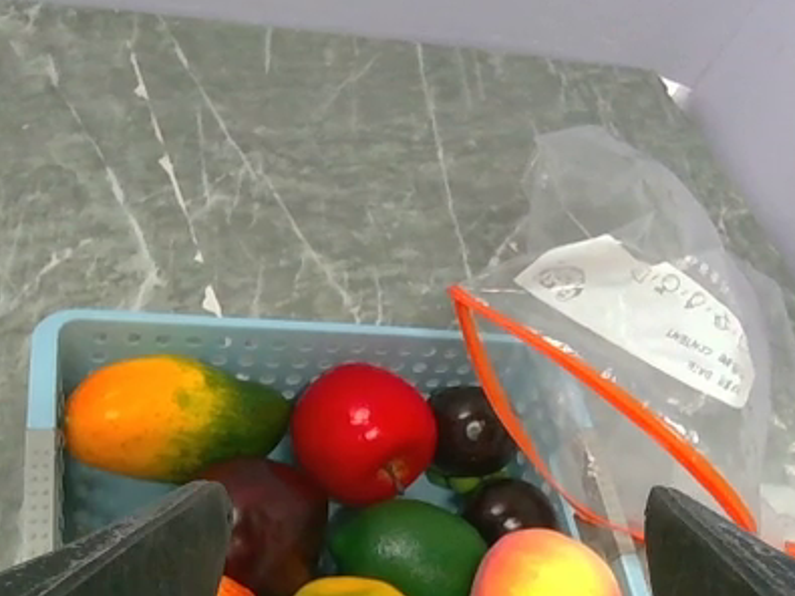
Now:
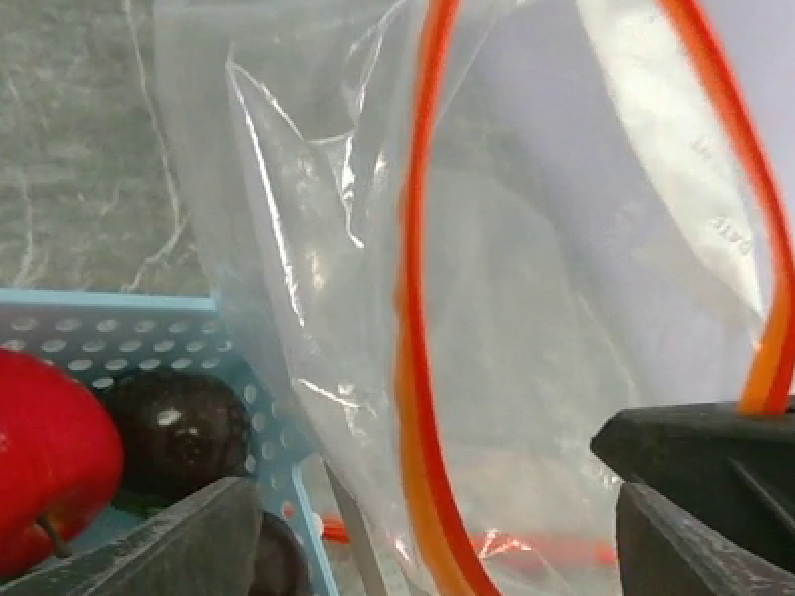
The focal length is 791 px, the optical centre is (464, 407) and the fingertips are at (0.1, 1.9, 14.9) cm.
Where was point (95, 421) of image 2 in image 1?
[421, 410]
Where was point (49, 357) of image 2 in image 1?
[395, 372]
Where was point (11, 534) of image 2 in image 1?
[371, 475]
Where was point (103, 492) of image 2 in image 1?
[425, 456]
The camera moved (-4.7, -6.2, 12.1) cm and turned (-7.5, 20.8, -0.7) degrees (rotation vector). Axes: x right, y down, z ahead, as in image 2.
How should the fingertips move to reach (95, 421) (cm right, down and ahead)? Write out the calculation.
In image 1: (421, 410)
Lens distortion: small
Without the rotation = (421, 410) rotated by (7.5, -20.8, 0.7) degrees = (112, 298)
Disparity in y = 298 - 421 = -123 px
Pixels from centre = 298 - 407 = -109 px
Depth = (focal length × move down - pixels from centre × move ahead) / disparity = (791 × (-6.2) - (-109) × 12.1) / (-123) = (-4904.2 - (-1318.9)) / (-123) = -3585.3 / (-123) = 29.1 cm
Right of the camera = (x - centre x) × depth / focal length = (95 - 464) × 29.1 / 791 = -13.6 cm
Down from the camera = (y - centre y) × depth / focal length = (421 - 407) × 29.1 / 791 = 0.5 cm
From the fingertips = (right, down, depth) - fingertips = (-13.6, 0.5, 29.1) - (0.1, 1.9, 14.9) = (-13.7, -1.4, 14.2) cm
Between the fingers? no
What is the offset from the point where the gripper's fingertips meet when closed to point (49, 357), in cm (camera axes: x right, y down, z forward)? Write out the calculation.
In image 1: (395, 372)
Lens distortion: small
Without the rotation = (395, 372) rotated by (7.5, -20.8, 0.7) degrees = (79, 253)
Disparity in y = 253 - 357 = -104 px
Pixels from centre = 253 - 407 = -154 px
Depth = (focal length × move down - pixels from centre × move ahead) / disparity = (791 × (-6.2) - (-154) × 12.1) / (-104) = (-4904.2 - (-1863.4)) / (-104) = -3040.8 / (-104) = 29.2 cm
Right of the camera ≈ -15.5 cm
Down from the camera ≈ -1.9 cm
From the fingertips = (right, down, depth) - fingertips = (-15.5, -1.9, 29.2) - (0.1, 1.9, 14.9) = (-15.6, -3.8, 14.3) cm
Between the fingers? no
